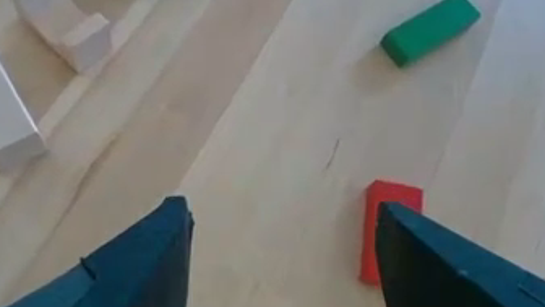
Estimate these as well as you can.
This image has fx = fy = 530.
1. Side of the long green rectangular block near (x=429, y=26) with respect to the end effector: left or right?
Right
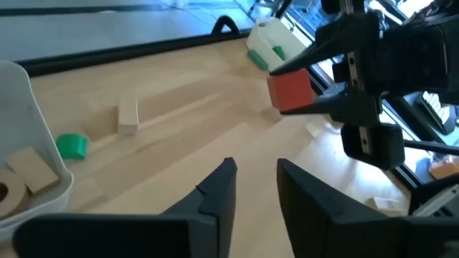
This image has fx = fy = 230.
2. Side of the held cube with respect to the end effector: left or right?
Right
